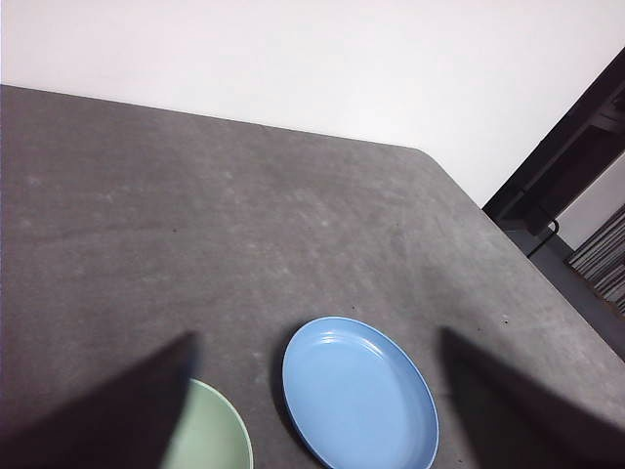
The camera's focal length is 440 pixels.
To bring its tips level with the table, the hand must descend 31.4 cm.
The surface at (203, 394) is 4.5 cm above the table.
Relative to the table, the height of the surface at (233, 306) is 0.0 cm.
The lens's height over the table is 40.2 cm.
